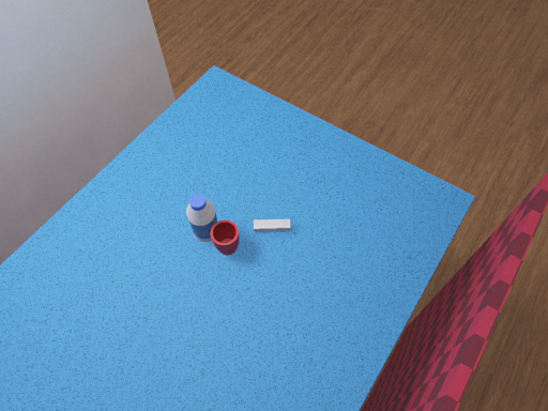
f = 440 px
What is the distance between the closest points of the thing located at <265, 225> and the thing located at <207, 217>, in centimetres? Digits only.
7.2
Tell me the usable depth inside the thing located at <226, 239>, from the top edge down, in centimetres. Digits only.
6.1
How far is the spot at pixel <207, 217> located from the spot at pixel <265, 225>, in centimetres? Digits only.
13.1
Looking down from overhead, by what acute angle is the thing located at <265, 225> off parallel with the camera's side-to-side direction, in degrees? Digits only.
2
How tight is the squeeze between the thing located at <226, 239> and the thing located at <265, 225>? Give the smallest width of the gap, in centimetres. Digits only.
3.7
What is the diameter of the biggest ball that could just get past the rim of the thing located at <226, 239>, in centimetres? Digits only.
4.5
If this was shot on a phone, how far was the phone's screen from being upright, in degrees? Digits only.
60
